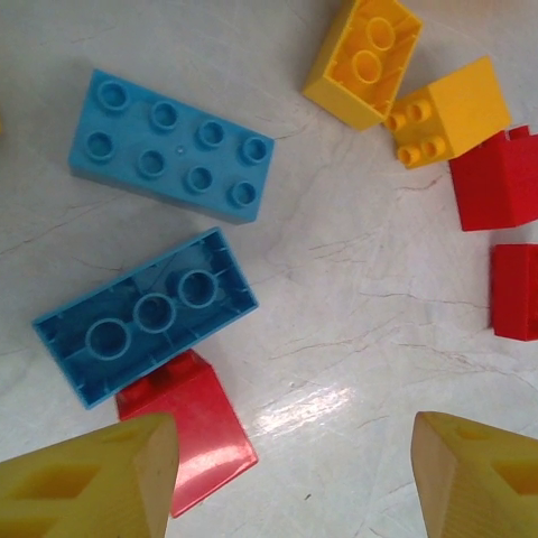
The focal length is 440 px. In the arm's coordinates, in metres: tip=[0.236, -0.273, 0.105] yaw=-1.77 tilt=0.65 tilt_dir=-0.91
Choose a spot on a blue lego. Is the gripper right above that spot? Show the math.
Blue lego: at (123, 330)
Spot straight below the gripper: (217, 384)
Offset right in the image: about -0.027 m
Offset up in the image: about 0.018 m
Image right, in the arm's axes = (cos(yaw), sin(yaw)) = (cos(-1.77), sin(-1.77)) = (-0.198, -0.980)
Image up, in the arm's axes = (-sin(yaw), cos(yaw)) = (0.980, -0.198)
Move = offset right * image right + offset up * image up = -0.027 * (-0.198, -0.980) + 0.018 * (0.980, -0.198) = (0.023, 0.023) m
Goal = tip + move = (0.236, -0.273) + (0.023, 0.023) = (0.259, -0.250) m
Length of the move = sqrt(0.023^2 + 0.023^2) = 0.033 m
Lined up (within 0.02 m)? 0.033 >= 0.02, so no
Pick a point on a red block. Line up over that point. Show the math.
Red block: at (183, 389)
Spot straight below the gripper: (217, 384)
Offset right in the image: about -0.011 m
Offset up in the image: about -0.001 m
Image right, in the arm's axes = (cos(yaw), sin(yaw)) = (cos(-1.77), sin(-1.77)) = (-0.198, -0.980)
Image up, in the arm's axes = (-sin(yaw), cos(yaw)) = (0.980, -0.198)
Move = offset right * image right + offset up * image up = -0.011 * (-0.198, -0.980) + (-0.001) * (0.980, -0.198) = (0.001, 0.011) m
Goal = tip + move = (0.236, -0.273) + (0.001, 0.011) = (0.237, -0.262) m
Length of the move = sqrt(0.001^2 + 0.011^2) = 0.011 m
Lined up already (within 0.02 m)? 0.011 < 0.02, so yes
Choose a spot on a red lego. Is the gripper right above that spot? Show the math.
Red lego: at (502, 178)
Spot straight below the gripper: (217, 384)
Offset right in the image: about 0.129 m
Offset up in the image: about 0.078 m
Image right, in the arm's axes = (cos(yaw), sin(yaw)) = (cos(-1.77), sin(-1.77)) = (-0.198, -0.980)
Image up, in the arm's axes = (-sin(yaw), cos(yaw)) = (0.980, -0.198)
Move = offset right * image right + offset up * image up = 0.129 * (-0.198, -0.980) + 0.078 * (0.980, -0.198) = (0.051, -0.142) m
Goal = tip + move = (0.236, -0.273) + (0.051, -0.142) = (0.287, -0.415) m
Length of the move = sqrt(0.051^2 + (-0.142)^2) = 0.151 m
Lined up (within 0.02 m)? 0.151 >= 0.02, so no
